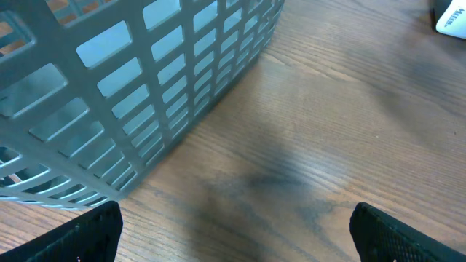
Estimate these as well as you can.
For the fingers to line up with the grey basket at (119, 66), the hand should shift 0.059 m to the left.
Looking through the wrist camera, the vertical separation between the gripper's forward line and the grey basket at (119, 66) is 0.049 m up.
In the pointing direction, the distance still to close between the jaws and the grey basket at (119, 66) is 0.052 m.
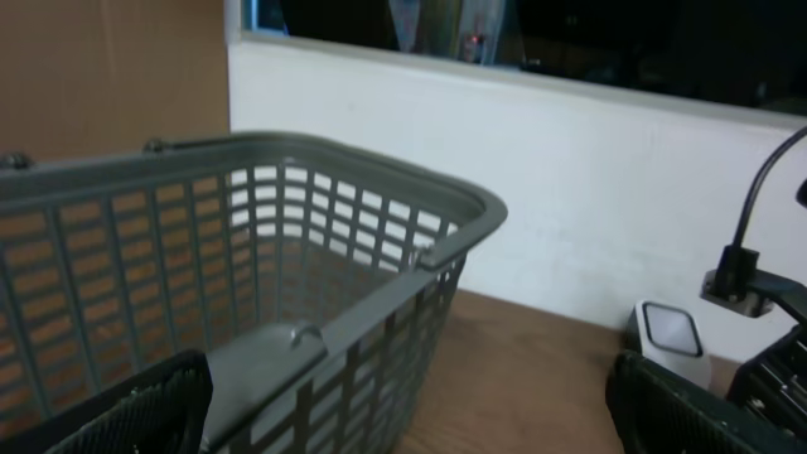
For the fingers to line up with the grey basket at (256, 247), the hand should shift 0.180 m to the left.
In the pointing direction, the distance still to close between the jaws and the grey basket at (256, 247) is 0.357 m.
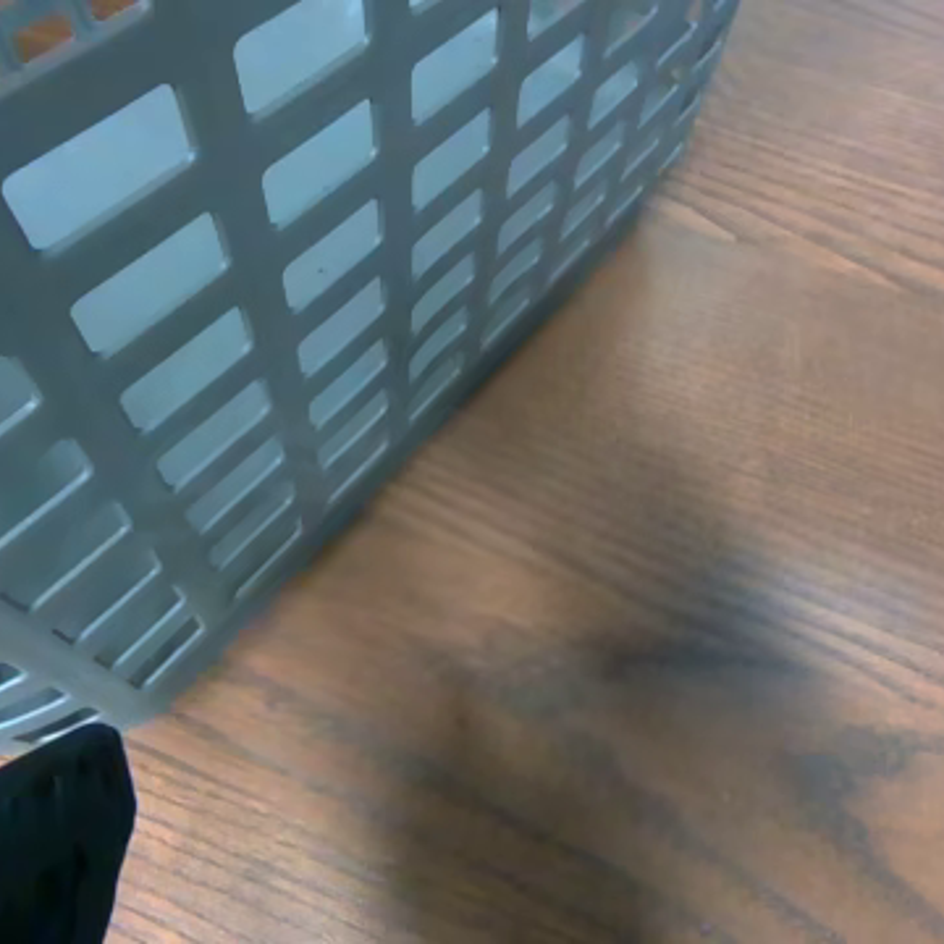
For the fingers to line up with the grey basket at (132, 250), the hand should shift 0.059 m to the left.
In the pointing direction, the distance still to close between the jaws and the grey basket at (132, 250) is 0.054 m.
